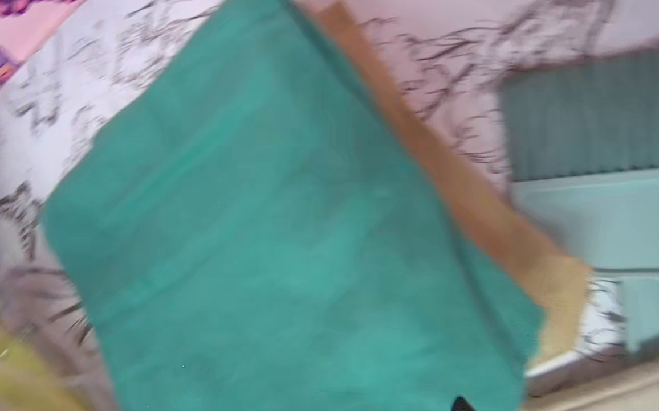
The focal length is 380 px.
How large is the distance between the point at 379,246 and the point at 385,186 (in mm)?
28

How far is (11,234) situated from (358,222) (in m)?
0.430

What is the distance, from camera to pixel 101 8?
0.396 meters

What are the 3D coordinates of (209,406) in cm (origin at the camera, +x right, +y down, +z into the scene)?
(-7.6, 11.8, 23.3)

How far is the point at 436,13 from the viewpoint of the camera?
26.4cm

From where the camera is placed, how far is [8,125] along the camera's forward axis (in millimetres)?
436

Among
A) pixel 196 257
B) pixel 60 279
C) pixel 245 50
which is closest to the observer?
pixel 245 50

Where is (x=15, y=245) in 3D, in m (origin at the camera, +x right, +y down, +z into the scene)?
(-0.346, 0.042, 0.411)

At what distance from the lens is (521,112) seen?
9.24 inches

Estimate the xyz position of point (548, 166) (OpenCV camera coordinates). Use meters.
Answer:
(0.124, -0.020, 0.223)

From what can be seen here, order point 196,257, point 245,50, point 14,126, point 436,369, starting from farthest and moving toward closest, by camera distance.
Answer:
1. point 14,126
2. point 196,257
3. point 245,50
4. point 436,369

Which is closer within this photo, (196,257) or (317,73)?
(317,73)

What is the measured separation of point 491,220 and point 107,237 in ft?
0.830

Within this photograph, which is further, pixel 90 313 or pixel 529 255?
pixel 90 313

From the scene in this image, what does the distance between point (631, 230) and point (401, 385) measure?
144 millimetres

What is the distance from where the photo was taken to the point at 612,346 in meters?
0.208

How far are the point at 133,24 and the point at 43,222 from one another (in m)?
0.202

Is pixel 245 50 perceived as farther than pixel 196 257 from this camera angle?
No

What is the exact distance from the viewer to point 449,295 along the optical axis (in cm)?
17.2

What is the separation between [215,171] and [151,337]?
0.116 m

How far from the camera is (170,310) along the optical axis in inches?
9.81

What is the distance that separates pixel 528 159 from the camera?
9.00 inches

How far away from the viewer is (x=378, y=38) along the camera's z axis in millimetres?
278
